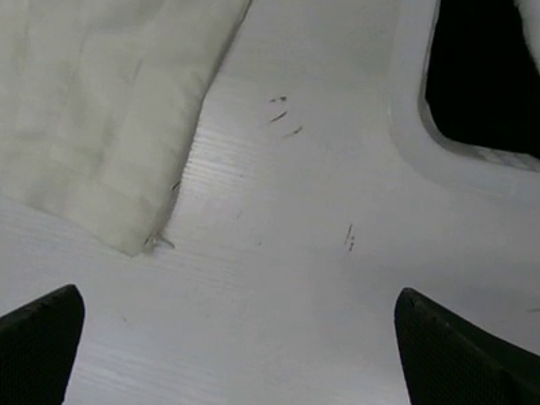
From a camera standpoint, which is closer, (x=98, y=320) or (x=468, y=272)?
(x=468, y=272)

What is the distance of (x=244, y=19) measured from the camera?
344 mm

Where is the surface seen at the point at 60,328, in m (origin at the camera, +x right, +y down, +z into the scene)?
(-0.052, 0.031, 0.130)

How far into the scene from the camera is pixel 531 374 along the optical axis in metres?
0.086

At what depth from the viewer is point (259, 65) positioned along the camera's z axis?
0.343m

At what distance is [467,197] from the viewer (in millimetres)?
330

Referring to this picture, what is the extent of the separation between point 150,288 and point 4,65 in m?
0.182

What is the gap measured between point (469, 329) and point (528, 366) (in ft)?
0.069

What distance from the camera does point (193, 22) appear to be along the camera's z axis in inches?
13.68

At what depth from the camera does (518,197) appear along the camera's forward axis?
22.8 cm

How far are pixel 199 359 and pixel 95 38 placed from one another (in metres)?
0.225

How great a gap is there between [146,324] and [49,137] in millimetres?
143

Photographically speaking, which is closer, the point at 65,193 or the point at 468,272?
the point at 468,272

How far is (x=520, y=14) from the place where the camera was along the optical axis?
26.6cm

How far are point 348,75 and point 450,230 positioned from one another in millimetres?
115

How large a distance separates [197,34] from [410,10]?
0.523 ft

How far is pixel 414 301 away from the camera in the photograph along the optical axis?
132mm

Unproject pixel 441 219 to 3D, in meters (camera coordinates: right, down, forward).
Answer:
(0.106, 0.011, 0.332)

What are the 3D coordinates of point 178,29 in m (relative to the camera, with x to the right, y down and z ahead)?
(-0.059, -0.112, 0.349)

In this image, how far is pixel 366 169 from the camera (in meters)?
0.336
